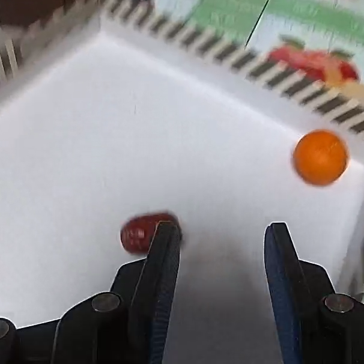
What's the z-distance of point (52, 147) from the camera? In cm, please.
=> Around 20.3 cm.
What's the z-distance of point (45, 99) from the camera? In cm, please.
=> Around 22.2 cm.
What's the z-distance of the orange @ (319, 157) from the camera? In cm, please.
=> Around 19.0 cm.
What's the z-distance of point (56, 252) from the camera? In cm, please.
=> Around 17.0 cm.
What's the z-distance of point (49, 121) from the camera? In cm, please.
=> Around 21.3 cm.
What's the z-distance of the dark red date @ (139, 232) from the camera? In cm, please.
=> Around 16.3 cm.
How far is point (277, 23) beyond point (54, 161) as seen from the camera? In cm, please.
=> It's 10.4 cm farther away.
